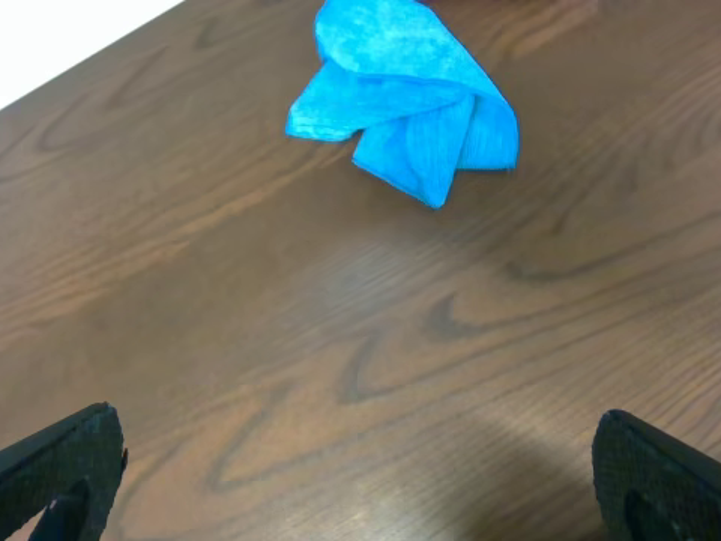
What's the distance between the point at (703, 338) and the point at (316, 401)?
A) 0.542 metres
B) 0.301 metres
B
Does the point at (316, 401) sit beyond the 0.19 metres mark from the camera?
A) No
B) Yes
B
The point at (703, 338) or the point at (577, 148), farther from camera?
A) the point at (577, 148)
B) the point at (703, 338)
A
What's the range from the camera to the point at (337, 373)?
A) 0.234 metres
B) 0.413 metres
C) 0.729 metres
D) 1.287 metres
B
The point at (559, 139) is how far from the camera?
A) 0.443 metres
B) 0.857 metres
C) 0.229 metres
A
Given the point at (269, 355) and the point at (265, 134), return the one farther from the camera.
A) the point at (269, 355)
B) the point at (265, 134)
B
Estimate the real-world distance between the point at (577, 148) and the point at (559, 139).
0.018 metres
